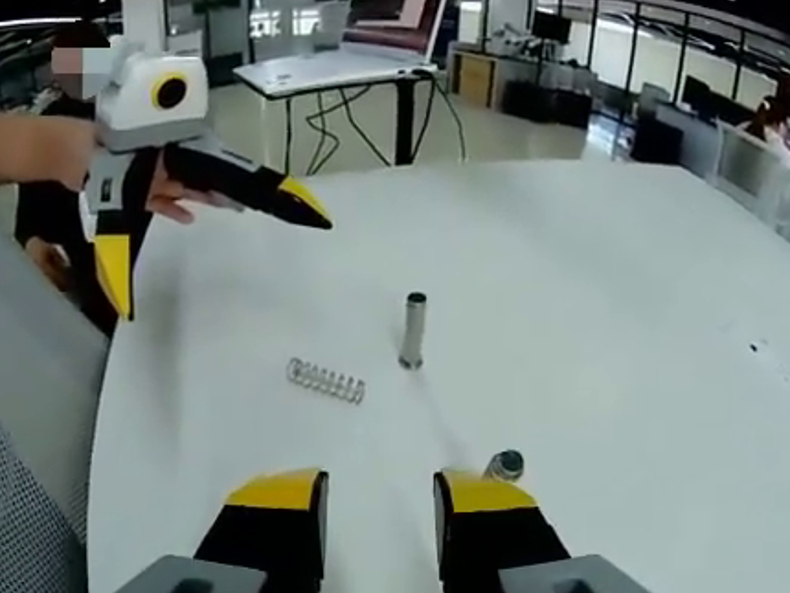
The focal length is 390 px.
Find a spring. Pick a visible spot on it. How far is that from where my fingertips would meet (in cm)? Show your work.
Where the fingertips would meet: pixel (379, 494), depth ≈ 12.5 cm
Spring: pixel (340, 386), depth ≈ 25.8 cm
Ahead = object depth - fingertip depth = 25.8 - 12.5 = 13.3 cm
Right of the fingertips ≈ -2.2 cm
Down from the fingertips ≈ -1.5 cm
Total distance = √(ahead² + right² + down²) = √(13.3² + (-2.2)² + (-1.5)²) = 13.6 cm
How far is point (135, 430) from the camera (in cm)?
21.7
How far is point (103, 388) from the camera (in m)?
0.242
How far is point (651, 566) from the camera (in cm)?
14.4
